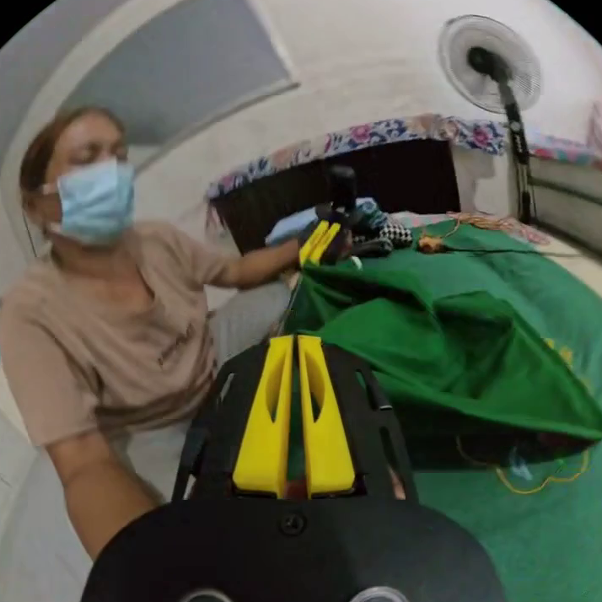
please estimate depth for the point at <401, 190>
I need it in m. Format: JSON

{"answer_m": 1.43}

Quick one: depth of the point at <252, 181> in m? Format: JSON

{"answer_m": 1.58}

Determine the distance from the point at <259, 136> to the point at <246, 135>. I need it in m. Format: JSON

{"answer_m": 0.10}

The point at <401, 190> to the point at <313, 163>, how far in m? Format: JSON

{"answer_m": 0.60}

